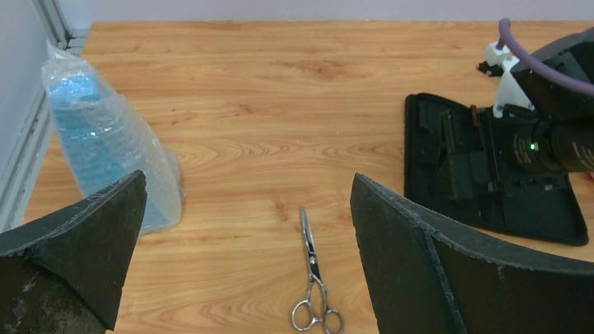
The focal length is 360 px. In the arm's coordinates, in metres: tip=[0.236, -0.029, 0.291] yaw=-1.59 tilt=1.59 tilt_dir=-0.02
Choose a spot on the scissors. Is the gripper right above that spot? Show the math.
Scissors: pixel (313, 267)
Spot straight below the gripper: (242, 333)
Gap right in the picture ≈ 0.080 m
Gap up in the picture ≈ 0.069 m
Picture right, in the arm's axes = (cos(yaw), sin(yaw)) = (cos(-1.59), sin(-1.59)) = (-0.019, -1.000)
Picture up, in the arm's axes = (-sin(yaw), cos(yaw)) = (1.000, -0.019)
Move = gap right × picture right + gap up × picture up = 0.080 × (-0.019, -1.000) + 0.069 × (1.000, -0.019) = (0.067, -0.081) m
Goal = tip + move = (0.236, -0.029) + (0.067, -0.081) = (0.303, -0.110) m
Length of the move = √(0.067² + (-0.081)²) = 0.105 m
Lined up (within 0.02 m)? 0.105 ≥ 0.02, so no
